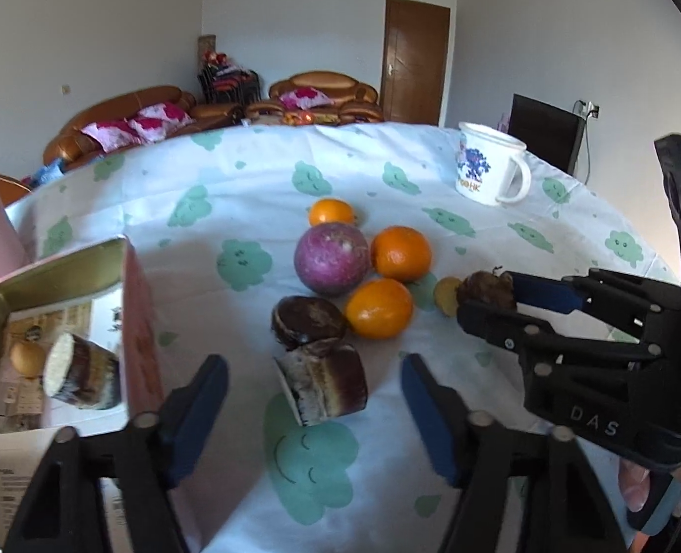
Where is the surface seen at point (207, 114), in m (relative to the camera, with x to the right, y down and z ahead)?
(-1.406, -1.785, 2.721)

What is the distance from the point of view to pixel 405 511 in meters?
0.104

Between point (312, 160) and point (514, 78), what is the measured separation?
2.777 m

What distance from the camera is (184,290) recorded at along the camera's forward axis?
0.658ft

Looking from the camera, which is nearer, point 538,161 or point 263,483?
point 263,483

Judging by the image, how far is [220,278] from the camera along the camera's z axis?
21.3 centimetres

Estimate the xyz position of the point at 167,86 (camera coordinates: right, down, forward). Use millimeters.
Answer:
(-1891, -2184, 2512)

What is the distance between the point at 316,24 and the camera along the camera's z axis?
2982mm

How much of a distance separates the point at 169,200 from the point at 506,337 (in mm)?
334

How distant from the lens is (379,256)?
21.9 cm

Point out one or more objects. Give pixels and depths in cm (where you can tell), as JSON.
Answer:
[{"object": "small yellow fruit", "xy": [27, 358]}, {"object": "dark round fruit", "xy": [307, 317], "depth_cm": 15.7}]

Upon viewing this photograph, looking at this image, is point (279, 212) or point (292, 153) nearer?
point (279, 212)

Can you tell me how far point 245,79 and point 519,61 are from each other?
3184 mm

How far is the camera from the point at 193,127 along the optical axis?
2294mm

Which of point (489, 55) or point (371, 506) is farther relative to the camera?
point (489, 55)

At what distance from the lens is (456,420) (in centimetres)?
7.3

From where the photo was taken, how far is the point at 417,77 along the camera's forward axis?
3.412 metres

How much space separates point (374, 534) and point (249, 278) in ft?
0.603
